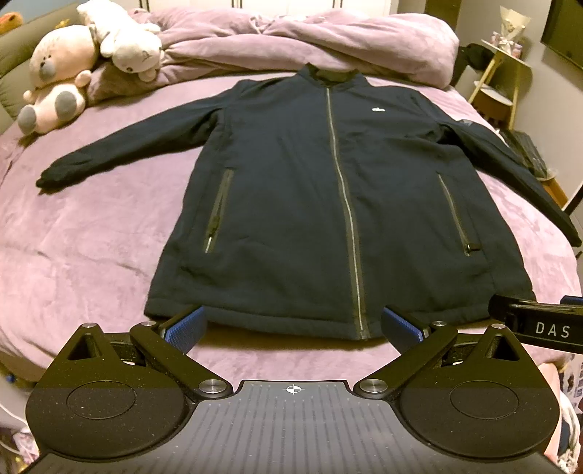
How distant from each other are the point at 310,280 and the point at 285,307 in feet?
0.134

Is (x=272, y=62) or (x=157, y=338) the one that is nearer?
(x=157, y=338)

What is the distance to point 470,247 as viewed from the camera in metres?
0.327

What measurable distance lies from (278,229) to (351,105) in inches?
16.21

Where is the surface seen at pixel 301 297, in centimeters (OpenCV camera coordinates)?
(1.1, 5.9, 28.7)

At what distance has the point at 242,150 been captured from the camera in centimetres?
44.4

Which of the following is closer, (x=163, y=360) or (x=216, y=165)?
(x=163, y=360)

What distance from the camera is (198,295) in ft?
0.917

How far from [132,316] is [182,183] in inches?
9.15

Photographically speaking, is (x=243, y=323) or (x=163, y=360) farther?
(x=243, y=323)

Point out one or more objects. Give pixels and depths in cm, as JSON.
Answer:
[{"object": "rumpled purple duvet", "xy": [310, 39], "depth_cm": 69.1}, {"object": "dark navy zip-up jacket", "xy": [328, 204], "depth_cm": 37.2}]

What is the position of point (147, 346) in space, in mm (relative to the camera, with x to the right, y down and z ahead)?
(-48, 35, 76)

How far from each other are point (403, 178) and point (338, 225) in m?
0.155

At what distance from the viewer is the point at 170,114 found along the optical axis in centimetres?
53.0

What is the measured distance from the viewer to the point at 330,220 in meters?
0.352

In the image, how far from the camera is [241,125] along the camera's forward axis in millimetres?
489

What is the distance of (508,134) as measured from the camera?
146.7cm

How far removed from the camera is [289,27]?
0.685 metres
